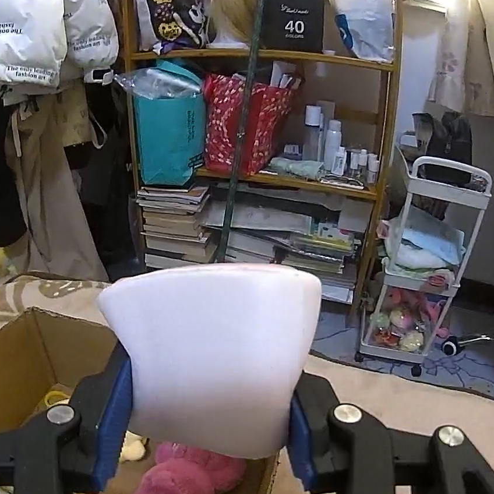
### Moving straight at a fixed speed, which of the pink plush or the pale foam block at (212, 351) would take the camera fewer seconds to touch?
the pale foam block

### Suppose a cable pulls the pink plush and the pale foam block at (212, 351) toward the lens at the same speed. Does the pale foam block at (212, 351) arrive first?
yes

